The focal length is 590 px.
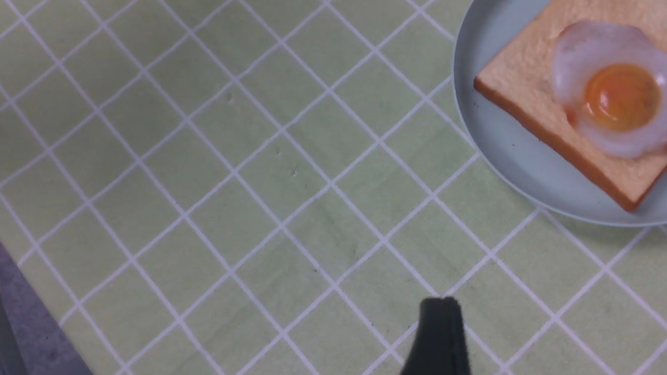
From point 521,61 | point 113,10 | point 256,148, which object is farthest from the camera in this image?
point 113,10

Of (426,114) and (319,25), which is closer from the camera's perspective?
(426,114)

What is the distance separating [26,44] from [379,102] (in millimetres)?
247

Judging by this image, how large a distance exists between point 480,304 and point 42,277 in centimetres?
26.1

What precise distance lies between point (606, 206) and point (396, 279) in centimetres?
12.6

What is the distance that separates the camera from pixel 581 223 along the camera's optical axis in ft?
1.079

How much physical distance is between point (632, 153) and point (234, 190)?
23.0 centimetres

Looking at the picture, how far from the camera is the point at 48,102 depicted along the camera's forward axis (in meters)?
0.406

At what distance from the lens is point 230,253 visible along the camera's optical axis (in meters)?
0.356

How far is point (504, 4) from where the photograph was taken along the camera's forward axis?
0.371 metres

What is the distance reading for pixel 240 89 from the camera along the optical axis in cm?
38.7

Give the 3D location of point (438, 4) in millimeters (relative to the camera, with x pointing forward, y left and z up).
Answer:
(384, -68, 119)

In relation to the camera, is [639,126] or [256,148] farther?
[256,148]

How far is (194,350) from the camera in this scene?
34.3 centimetres

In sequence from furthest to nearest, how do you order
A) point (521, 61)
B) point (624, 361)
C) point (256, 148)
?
point (256, 148)
point (521, 61)
point (624, 361)

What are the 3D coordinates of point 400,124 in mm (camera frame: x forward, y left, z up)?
(363, -41, 39)

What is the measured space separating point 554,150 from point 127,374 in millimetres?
279

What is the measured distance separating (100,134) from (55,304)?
109 mm

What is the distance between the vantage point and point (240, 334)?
0.341 metres

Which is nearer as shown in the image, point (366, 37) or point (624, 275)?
point (624, 275)

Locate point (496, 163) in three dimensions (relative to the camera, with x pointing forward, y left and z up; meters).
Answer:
(0.337, -0.094, 0.014)

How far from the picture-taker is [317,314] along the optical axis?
0.337 meters

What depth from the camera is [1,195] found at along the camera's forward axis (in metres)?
0.391
